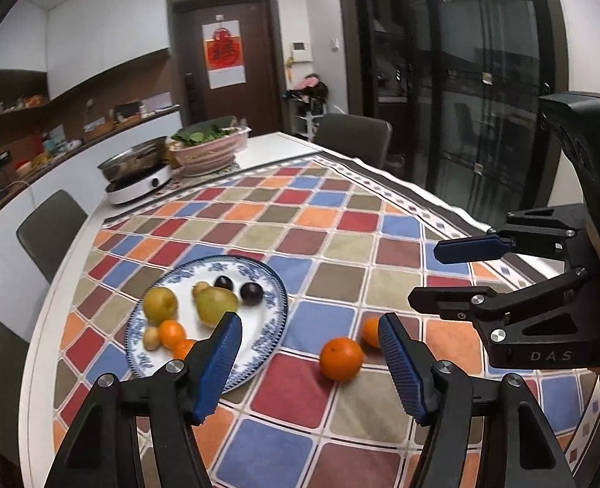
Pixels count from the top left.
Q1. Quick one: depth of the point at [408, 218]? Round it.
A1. 43 cm

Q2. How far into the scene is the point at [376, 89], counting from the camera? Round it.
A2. 168 cm

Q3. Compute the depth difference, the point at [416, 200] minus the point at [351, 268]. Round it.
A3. 14 cm

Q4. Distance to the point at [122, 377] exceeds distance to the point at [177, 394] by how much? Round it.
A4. 15 cm

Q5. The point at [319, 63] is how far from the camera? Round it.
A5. 187 cm

